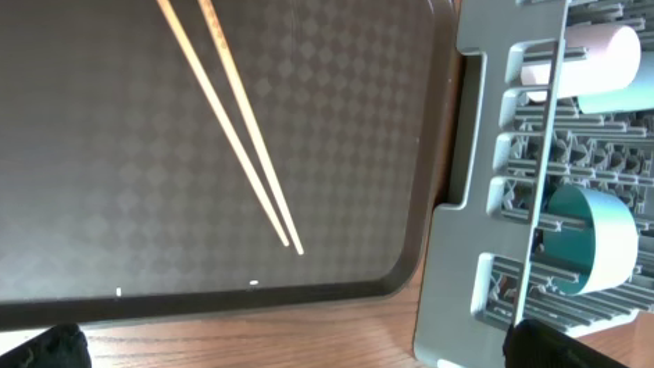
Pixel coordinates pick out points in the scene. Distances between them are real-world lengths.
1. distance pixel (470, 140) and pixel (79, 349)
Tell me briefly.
That's roughly 397 mm.
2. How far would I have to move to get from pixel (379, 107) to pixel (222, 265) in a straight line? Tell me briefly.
My estimate is 191 mm.
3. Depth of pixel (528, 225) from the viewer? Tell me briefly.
Pixel (528, 225) sits about 386 mm away.
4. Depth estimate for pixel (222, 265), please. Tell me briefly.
That's 329 mm.
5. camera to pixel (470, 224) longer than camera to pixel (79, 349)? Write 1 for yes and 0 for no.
1
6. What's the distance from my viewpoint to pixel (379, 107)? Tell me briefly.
Approximately 401 mm.
